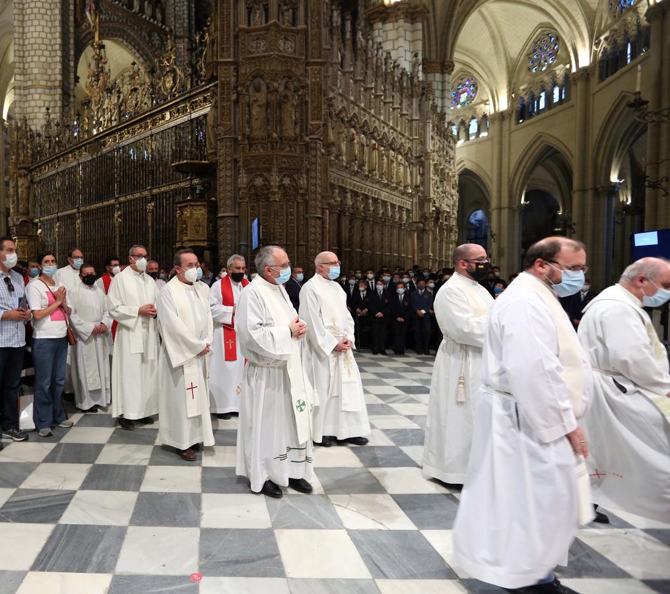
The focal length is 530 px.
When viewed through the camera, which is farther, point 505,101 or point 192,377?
point 505,101

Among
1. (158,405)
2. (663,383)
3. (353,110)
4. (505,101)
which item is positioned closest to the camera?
(663,383)

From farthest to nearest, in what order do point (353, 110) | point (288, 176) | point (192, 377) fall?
1. point (353, 110)
2. point (288, 176)
3. point (192, 377)

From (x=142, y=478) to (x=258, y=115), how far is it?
27.1 feet

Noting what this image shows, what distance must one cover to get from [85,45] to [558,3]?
20.5 m

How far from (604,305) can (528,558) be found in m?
1.65

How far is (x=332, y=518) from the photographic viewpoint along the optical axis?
353 cm

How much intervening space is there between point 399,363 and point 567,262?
295 inches

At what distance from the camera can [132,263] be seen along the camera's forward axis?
588 centimetres

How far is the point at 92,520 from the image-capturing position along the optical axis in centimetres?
342

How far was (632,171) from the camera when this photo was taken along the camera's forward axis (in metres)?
27.8

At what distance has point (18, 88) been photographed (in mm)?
19438

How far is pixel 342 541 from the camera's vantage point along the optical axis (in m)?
3.22

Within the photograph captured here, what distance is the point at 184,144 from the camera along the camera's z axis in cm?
1228

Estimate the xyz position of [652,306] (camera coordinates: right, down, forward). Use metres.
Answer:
(2.09, 0.06, 3.49)

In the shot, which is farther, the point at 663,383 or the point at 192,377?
the point at 192,377

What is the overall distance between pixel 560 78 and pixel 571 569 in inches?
1123

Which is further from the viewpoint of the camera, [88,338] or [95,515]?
[88,338]

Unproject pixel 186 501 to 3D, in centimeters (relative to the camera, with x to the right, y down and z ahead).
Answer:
(-105, 145, 375)

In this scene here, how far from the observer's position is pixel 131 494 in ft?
12.7

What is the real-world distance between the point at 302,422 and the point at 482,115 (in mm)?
32135

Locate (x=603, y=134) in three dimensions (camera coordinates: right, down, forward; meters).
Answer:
(11.33, -6.83, 22.41)

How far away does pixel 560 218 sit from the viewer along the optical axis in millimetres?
31297
